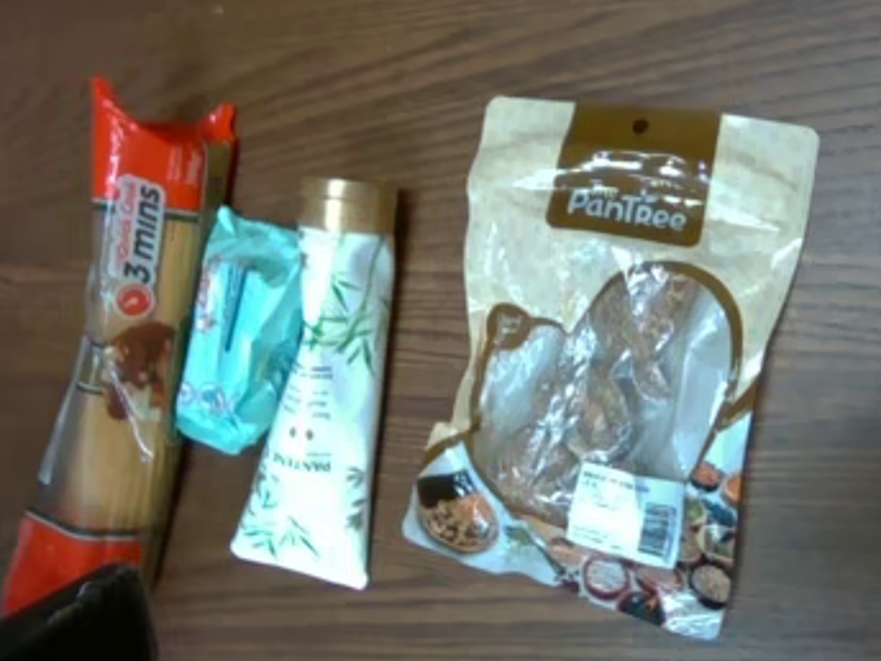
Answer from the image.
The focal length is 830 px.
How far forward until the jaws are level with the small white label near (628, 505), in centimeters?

22.3 centimeters

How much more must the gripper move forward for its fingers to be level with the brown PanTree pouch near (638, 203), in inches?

11.4 inches

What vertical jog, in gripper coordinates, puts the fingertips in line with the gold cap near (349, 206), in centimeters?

5.3 centimeters down

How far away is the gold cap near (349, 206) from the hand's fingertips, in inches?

13.2 inches

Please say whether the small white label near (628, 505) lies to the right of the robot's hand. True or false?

true

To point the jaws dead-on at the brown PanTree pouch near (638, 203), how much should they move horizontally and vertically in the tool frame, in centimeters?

4.1 centimeters right and 4.2 centimeters down

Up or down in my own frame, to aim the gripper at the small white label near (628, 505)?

down

